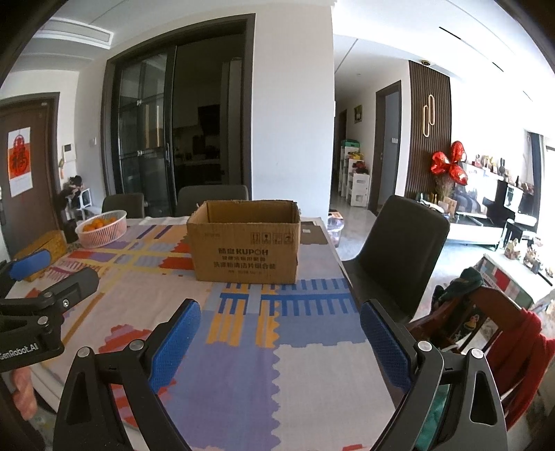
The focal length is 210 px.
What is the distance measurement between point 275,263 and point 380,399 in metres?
0.326

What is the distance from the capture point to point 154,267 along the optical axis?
1.678ft

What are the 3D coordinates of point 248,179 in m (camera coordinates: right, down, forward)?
(-0.239, -0.445, 1.558)

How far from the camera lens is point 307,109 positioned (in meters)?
1.329

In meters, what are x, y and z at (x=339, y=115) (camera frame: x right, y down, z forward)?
(1.439, -3.038, 4.510)

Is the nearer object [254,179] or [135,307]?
[135,307]

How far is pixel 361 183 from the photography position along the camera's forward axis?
3480 mm

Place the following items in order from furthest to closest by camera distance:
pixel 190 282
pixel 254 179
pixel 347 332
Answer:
1. pixel 254 179
2. pixel 190 282
3. pixel 347 332

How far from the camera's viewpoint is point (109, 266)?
0.496 m

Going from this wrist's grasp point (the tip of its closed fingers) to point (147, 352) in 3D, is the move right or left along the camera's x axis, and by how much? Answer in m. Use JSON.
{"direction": "left", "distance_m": 0.053}

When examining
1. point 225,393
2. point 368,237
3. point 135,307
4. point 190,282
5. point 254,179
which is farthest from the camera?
point 254,179

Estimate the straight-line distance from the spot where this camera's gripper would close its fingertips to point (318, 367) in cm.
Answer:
22.6

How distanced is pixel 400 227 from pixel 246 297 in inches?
25.52

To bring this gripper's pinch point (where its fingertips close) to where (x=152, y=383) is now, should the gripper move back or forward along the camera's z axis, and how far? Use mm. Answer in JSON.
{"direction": "back", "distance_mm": 77}

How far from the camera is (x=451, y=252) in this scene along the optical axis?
6.876 ft

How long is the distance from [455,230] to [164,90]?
359.6cm

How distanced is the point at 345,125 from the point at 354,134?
0.774 meters

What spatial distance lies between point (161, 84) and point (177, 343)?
2120 mm

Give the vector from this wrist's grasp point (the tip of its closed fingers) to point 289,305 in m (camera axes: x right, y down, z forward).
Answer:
(0.016, 0.095, 0.282)

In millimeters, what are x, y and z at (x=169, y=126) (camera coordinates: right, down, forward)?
(-954, -959, 1465)

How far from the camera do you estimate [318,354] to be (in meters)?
0.303

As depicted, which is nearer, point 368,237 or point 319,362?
point 319,362

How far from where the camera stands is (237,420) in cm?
19.6

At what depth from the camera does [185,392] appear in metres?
0.224

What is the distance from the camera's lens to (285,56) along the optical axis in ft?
3.736

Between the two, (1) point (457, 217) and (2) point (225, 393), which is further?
(1) point (457, 217)

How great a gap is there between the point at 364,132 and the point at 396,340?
4.298 meters
